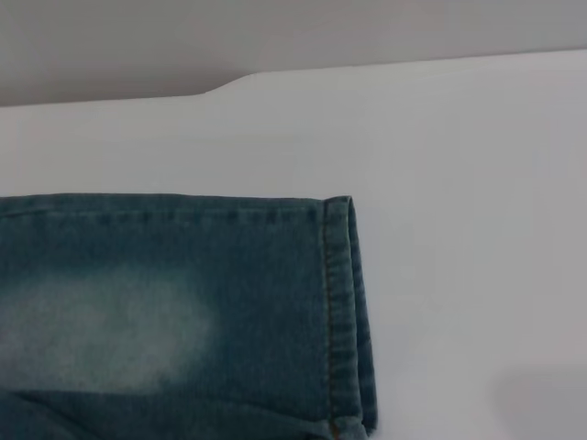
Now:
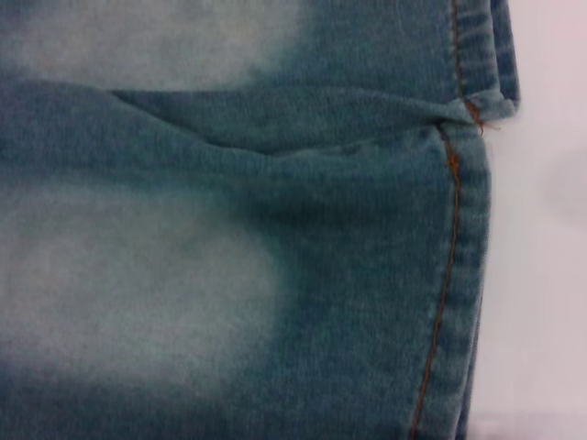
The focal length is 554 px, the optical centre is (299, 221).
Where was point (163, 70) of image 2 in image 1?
[84, 372]
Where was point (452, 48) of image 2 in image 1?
[327, 377]
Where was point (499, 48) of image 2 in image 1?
[363, 381]
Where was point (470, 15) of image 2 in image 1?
[341, 350]
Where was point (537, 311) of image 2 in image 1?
out of view
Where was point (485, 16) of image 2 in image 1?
[352, 353]
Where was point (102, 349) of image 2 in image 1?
out of view
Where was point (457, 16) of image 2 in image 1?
[332, 350]
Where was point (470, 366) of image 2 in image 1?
out of view
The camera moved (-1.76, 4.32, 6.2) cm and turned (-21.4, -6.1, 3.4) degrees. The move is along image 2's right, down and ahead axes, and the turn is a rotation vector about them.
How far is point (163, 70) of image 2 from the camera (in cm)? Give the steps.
Same point in image 1: (84, 372)
Lens distortion: small
Corrected for the turn = (84, 372) rotated by (21.4, 6.1, -3.4) degrees = (158, 170)
Shift in y = 170 − 70 = 100 px
Pixels from centre = 170 − 221 = -51 px
Depth = (focal length × move down − pixels from centre × move ahead) ÷ shift = (554 × 4.32 − (-51) × 6.2) ÷ 100 = (2393.28 − (-316.2)) ÷ 100 = 2709.48 ÷ 100 = 27.1 cm
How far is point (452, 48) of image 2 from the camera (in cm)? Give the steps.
Same point in image 1: (327, 377)
Lens distortion: small
Corrected for the turn = (327, 377) rotated by (21.4, 6.1, -3.4) degrees = (388, 163)
Shift in y = 163 − 48 = 115 px
Pixels from centre = 163 − 221 = -58 px
Depth = (focal length × move down − pixels from centre × move ahead) ÷ shift = (554 × 4.32 − (-58) × 6.2) ÷ 115 = (2393.28 − (-359.6)) ÷ 115 = 2752.88 ÷ 115 = 23.9 cm
